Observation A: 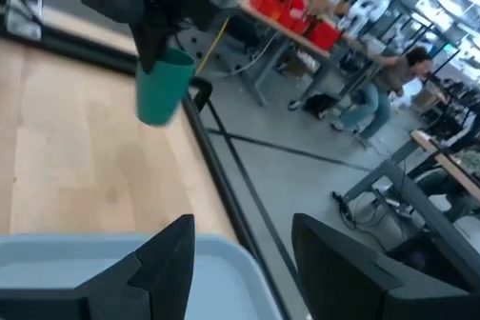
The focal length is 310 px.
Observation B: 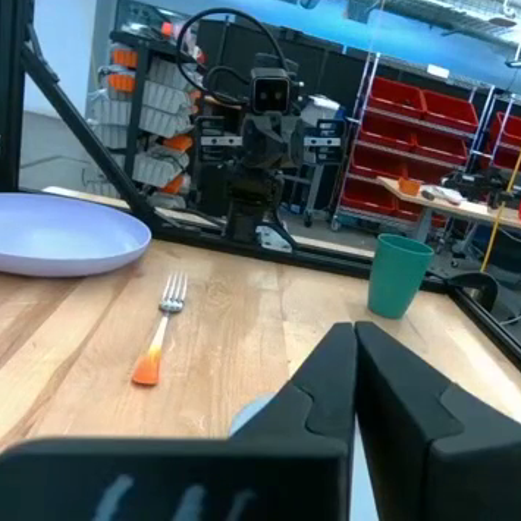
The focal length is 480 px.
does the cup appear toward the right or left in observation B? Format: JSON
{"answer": "right"}
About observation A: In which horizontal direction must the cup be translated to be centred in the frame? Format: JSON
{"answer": "right"}
